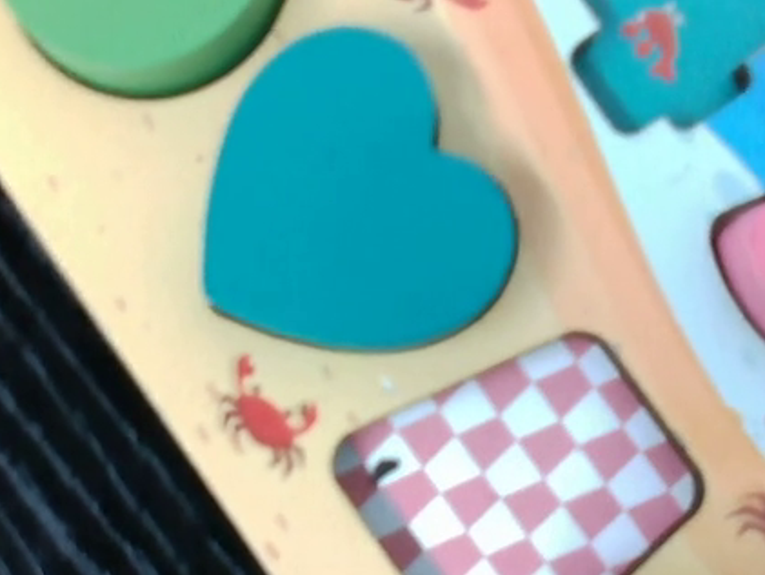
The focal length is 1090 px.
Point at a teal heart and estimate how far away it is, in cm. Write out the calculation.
Pixel: (353, 190)
Edge pixels: (360, 28), (360, 348)
Apparent span = 348 − 28 = 320 px
Real span ≈ 3.8 cm
Depth = focal length × real span ÷ apparent span = 1090 × 3.8 ÷ 320 = 12.9 cm
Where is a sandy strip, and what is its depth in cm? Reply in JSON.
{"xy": [164, 281], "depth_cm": 13.4}
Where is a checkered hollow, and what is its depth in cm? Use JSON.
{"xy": [516, 499], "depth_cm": 13.1}
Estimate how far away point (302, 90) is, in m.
0.130
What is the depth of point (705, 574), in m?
0.129
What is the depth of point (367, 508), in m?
0.132
